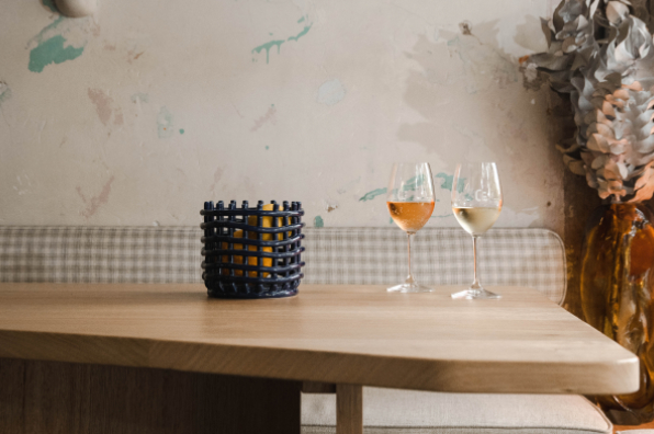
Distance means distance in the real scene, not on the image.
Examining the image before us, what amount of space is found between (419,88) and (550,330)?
1.58 meters

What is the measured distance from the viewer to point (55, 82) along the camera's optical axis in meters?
2.24

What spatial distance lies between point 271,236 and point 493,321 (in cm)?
40

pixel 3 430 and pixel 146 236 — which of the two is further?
pixel 146 236

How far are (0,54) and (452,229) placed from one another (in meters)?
1.98

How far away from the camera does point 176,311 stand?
0.83 meters

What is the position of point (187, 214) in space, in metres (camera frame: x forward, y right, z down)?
(2.19, -0.56, -0.01)

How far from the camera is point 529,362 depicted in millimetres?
534

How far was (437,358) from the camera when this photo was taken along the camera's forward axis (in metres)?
0.54

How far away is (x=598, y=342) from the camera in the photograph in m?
0.62

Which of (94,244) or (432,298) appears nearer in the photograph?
(432,298)

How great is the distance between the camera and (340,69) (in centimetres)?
215

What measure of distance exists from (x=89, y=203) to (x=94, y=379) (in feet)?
4.21

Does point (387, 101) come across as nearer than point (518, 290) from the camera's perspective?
No

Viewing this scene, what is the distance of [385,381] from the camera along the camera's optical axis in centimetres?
56

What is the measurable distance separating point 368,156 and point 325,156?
6.7 inches

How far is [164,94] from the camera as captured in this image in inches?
86.6

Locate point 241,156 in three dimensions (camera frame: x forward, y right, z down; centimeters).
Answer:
(218, -34, -24)

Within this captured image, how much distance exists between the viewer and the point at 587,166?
187 centimetres

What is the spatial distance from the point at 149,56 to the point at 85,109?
0.35 metres

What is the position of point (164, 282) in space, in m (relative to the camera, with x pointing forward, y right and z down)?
(1.97, -0.59, 0.24)
